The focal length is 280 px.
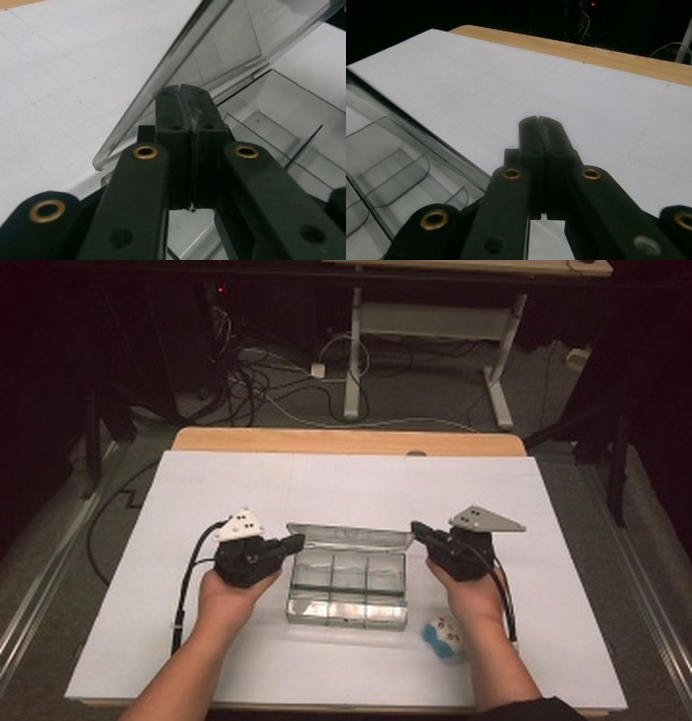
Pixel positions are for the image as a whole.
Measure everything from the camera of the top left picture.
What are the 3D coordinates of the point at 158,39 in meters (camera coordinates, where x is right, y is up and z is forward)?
(-0.017, 0.107, 0.335)

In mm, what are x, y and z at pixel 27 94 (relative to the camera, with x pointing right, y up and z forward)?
(-121, 29, 231)

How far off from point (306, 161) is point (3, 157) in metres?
0.235

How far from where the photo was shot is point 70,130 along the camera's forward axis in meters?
0.216

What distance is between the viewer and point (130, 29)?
33.8 cm

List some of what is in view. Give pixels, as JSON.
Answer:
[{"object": "slanting lid", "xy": [234, 44]}]

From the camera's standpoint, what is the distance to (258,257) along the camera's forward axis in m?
0.060

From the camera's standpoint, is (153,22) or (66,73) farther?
(153,22)

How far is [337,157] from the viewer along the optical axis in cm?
25.7

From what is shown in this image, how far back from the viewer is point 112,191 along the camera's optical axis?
0.208 ft

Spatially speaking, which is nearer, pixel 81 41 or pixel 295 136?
pixel 295 136

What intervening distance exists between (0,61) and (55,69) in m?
0.049

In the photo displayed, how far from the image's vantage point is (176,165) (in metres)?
0.086

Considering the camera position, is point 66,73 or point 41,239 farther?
point 66,73

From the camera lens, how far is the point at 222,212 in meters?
0.084

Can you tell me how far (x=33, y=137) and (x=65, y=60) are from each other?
0.331 feet

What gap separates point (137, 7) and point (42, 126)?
0.796ft

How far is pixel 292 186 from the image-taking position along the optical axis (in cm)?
6.6
